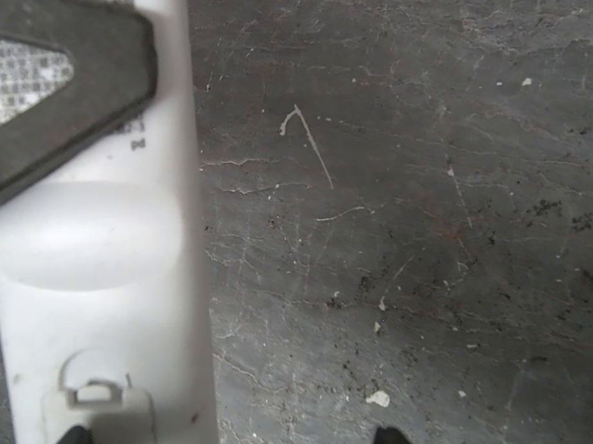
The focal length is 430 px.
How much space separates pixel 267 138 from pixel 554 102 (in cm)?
19.0

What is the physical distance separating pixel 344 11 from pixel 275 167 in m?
0.13

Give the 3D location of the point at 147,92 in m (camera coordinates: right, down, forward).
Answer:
(-0.029, -0.023, 0.077)

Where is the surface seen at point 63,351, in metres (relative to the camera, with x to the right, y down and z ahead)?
(-0.052, 0.027, 0.090)

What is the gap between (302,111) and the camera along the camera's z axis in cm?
32.6

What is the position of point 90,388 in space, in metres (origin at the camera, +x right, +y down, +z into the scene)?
(-0.046, 0.034, 0.092)

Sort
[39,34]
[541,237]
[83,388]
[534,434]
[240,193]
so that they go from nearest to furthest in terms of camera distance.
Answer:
[39,34]
[83,388]
[534,434]
[541,237]
[240,193]

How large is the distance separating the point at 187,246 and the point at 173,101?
2.9 cm

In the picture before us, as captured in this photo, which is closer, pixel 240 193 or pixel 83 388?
pixel 83 388

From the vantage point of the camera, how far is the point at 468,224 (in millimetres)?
291

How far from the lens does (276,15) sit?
1.156 feet

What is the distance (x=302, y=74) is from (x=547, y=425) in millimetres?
257

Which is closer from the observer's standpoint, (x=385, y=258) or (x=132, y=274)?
(x=132, y=274)

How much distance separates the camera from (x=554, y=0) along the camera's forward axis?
0.32 meters

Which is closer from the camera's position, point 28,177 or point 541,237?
point 28,177

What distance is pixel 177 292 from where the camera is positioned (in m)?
0.09

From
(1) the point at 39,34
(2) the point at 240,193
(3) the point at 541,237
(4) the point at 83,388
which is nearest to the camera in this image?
(1) the point at 39,34

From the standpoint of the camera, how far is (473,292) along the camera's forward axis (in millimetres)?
280

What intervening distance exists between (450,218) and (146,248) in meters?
0.24

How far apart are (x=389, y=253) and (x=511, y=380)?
0.300 ft

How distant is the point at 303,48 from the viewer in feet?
1.12

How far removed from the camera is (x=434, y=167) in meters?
0.30

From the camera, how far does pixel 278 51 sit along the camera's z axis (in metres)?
0.34
